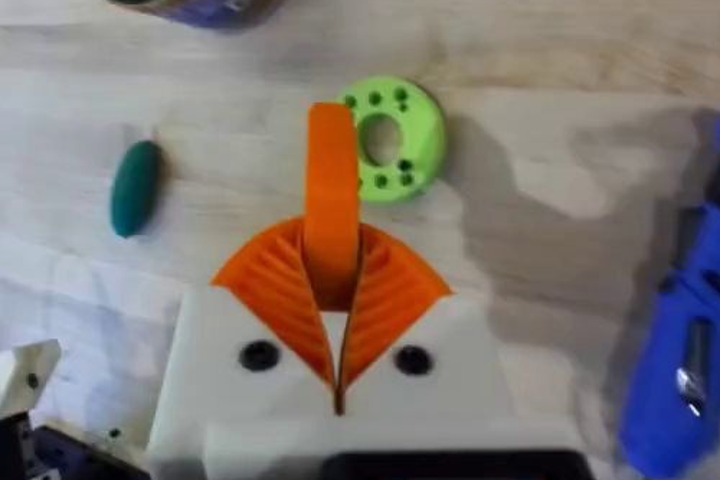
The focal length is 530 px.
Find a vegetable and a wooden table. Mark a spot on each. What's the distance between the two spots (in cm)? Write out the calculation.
Vegetable: at (133, 186), depth ≈ 46.6 cm
Wooden table: at (582, 56), depth ≈ 33.2 cm
Offset in the image plane ≈ 34.1 cm
Depth offset = 46.6 − 33.2 = 13.4 cm
Straight-line distance = √(offset in the image plane² + depth offset²) = √(34.1² + 13.4²) = 36.6 cm
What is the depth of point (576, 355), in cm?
34.2
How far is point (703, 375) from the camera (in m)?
0.276
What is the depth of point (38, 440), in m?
0.567
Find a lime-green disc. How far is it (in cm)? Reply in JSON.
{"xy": [398, 141], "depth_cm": 38.4}
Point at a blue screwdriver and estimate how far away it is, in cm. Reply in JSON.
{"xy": [706, 301], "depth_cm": 27.7}
